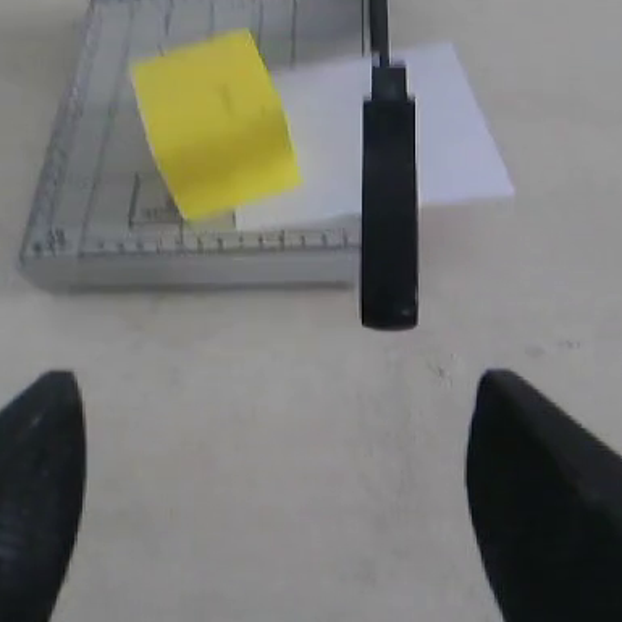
Follow the gripper's pointing line: does it get within 2 inches of the grey gridded cutter board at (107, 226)? Reply YES or NO.
NO
How far into the scene is the paper at (214, 118), counting from the camera?
about 13.5 inches
Measured only along the gripper's pointing direction, how far away from the fingertips is the grey gridded cutter board?
about 10.5 inches
Should you shift left or right to be lined up with the paper at (214, 118)?
left
